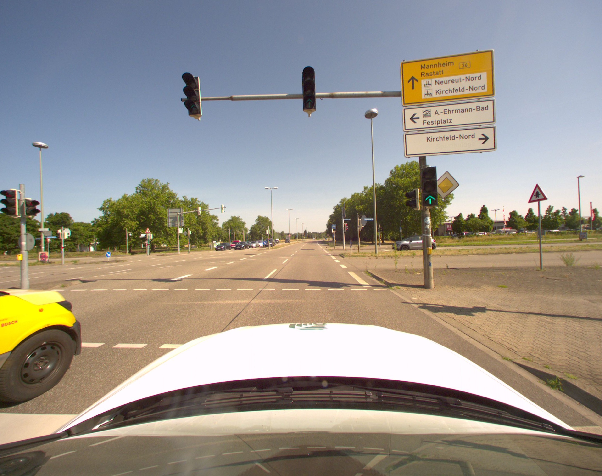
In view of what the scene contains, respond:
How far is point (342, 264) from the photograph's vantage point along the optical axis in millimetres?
13837

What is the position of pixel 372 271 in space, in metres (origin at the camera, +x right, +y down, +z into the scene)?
(3.09, 1.44, 10.00)

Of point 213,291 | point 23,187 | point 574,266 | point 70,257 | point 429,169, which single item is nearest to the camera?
point 429,169

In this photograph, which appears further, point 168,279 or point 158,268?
point 158,268

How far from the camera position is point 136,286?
26.9ft

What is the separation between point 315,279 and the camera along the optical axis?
28.9 ft

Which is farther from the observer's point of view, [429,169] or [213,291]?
[213,291]

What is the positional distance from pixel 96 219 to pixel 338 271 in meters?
71.7

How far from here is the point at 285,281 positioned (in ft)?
27.8

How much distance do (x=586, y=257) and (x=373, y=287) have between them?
1637 cm

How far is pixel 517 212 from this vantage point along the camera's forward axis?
77.9 m

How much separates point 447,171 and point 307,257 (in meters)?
13.1

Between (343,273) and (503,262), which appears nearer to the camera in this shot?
(343,273)

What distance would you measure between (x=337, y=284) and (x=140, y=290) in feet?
21.0

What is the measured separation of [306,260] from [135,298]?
37.9 feet

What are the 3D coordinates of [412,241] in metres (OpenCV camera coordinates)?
(11.06, 0.38, 22.77)

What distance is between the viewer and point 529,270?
9261 mm

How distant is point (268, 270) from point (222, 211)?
25.2m

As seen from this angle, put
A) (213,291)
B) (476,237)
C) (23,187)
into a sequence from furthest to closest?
(476,237)
(23,187)
(213,291)

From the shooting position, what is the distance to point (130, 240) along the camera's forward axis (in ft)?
153

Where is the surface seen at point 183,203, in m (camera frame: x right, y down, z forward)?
(-31.93, -9.36, 63.77)

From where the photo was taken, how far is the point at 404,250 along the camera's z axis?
2135cm

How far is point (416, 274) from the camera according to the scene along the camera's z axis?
360 inches
